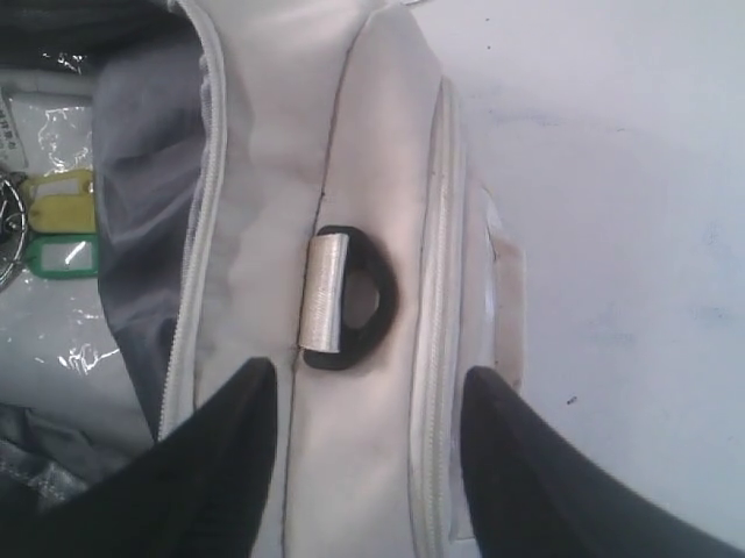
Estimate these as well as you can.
The remaining forward travel before the fingers are even with the green tag at [66, 256] is 0.193 m.
The off-center distance of the green tag at [66, 256] from the gripper centerline is 0.162 m to the left.
